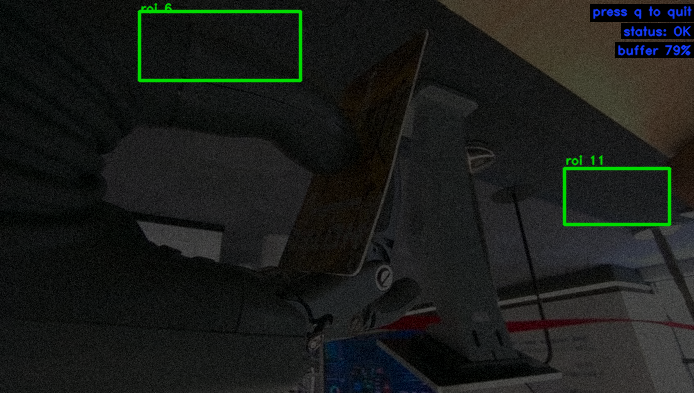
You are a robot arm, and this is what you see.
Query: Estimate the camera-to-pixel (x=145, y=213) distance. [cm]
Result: Approx. 241 cm.
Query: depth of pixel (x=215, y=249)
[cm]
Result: Approx. 270 cm.
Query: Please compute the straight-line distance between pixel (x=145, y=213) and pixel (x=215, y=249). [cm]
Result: Approx. 56 cm.
